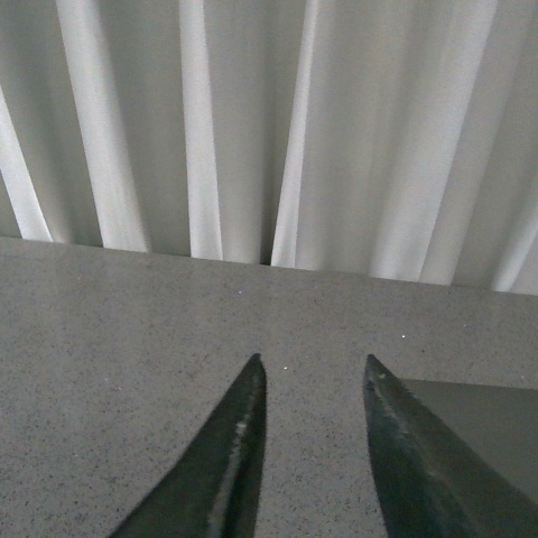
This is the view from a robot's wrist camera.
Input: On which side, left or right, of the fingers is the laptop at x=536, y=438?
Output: To bring the tool in line with the laptop at x=536, y=438, nudge it right.
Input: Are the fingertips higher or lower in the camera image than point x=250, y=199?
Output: The fingertips are lower in the camera image.
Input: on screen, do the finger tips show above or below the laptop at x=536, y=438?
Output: In the 2D image, the finger tips are above the laptop at x=536, y=438.
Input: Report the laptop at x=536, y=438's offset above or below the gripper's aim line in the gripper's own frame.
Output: For the arm to point straight at the laptop at x=536, y=438, its up/down shift in gripper coordinates is 0.29 m down.
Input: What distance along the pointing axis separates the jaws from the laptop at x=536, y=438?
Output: In the pointing direction, the distance still to close between the jaws and the laptop at x=536, y=438 is 0.22 m.
